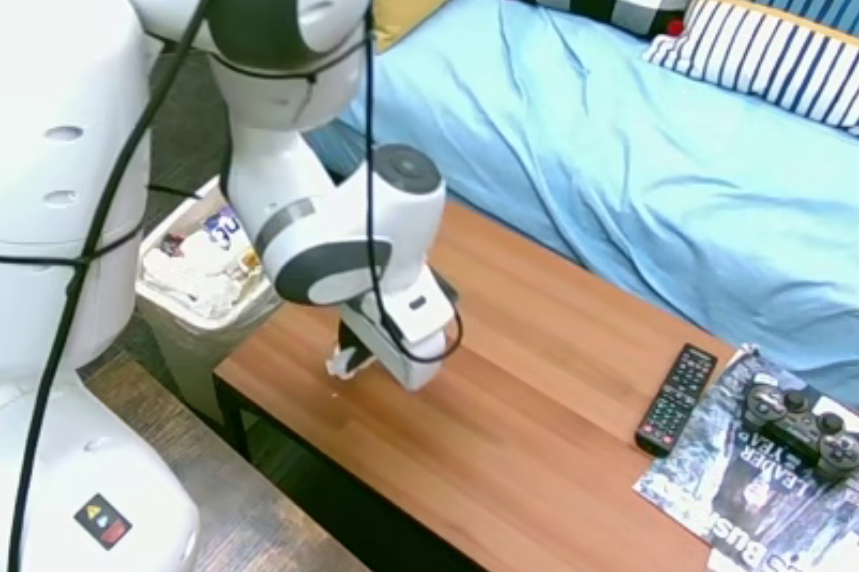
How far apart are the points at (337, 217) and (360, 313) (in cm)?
19.8
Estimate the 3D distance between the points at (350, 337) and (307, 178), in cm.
25.5
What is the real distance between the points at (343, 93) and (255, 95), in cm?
5.9
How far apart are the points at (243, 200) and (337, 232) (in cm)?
10.1
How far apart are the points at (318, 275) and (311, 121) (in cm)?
19.0
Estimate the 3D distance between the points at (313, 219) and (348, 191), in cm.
4.0
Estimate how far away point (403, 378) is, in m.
0.890
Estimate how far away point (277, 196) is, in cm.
76.2
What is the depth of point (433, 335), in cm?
86.1
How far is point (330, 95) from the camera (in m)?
0.564
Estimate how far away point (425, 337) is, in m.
0.855
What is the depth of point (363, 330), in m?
0.920
